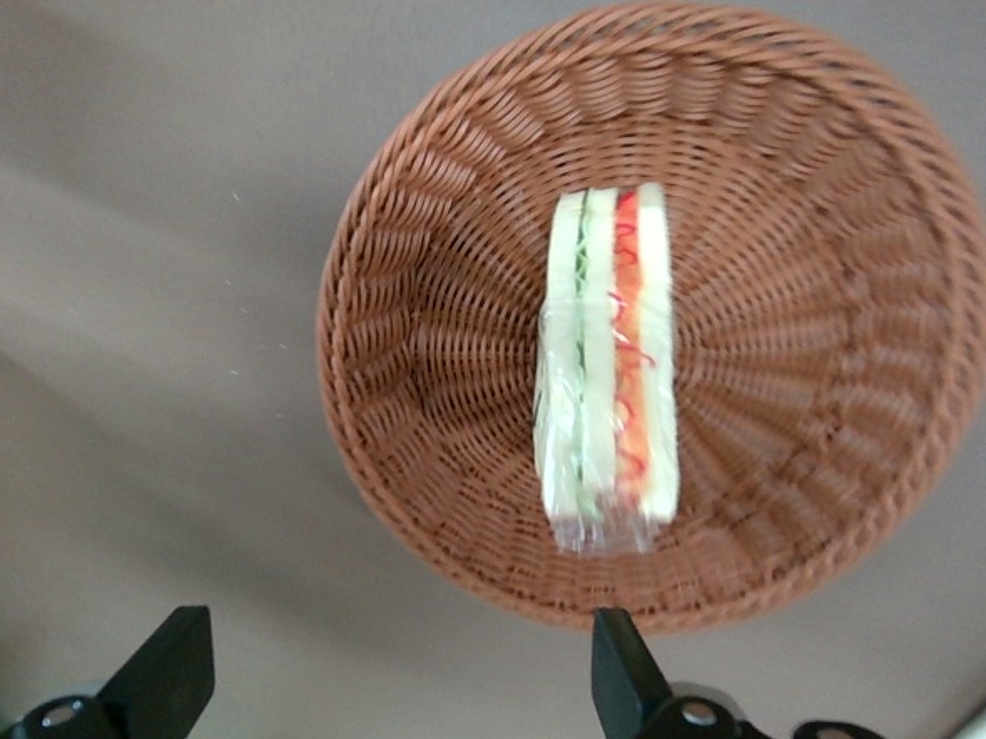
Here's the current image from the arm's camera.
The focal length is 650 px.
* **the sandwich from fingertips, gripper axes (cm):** right: 7, then up: 5, then forward: 10
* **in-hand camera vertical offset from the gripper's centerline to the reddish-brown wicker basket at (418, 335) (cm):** up: 6
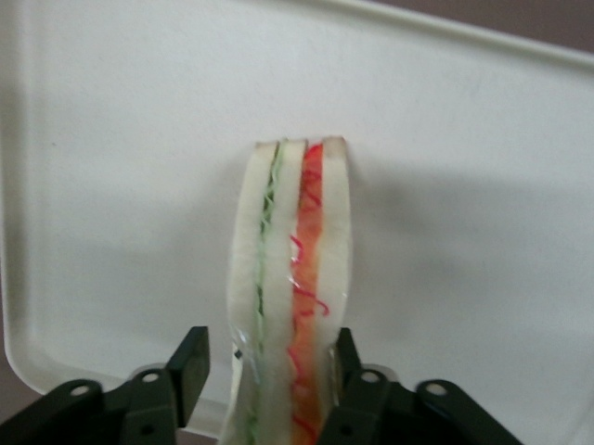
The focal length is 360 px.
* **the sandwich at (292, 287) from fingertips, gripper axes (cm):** right: 1, then up: 3, then back: 2
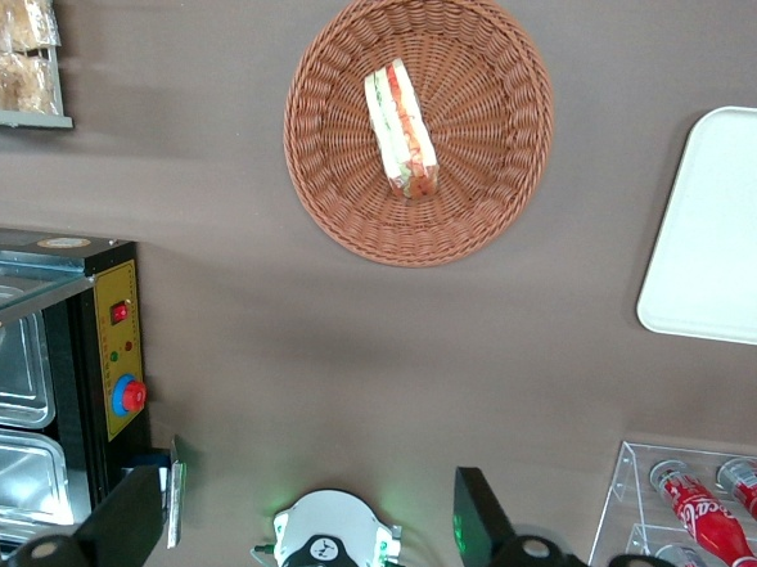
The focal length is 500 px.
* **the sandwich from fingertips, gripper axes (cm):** right: 7, then up: 18, then forward: 38
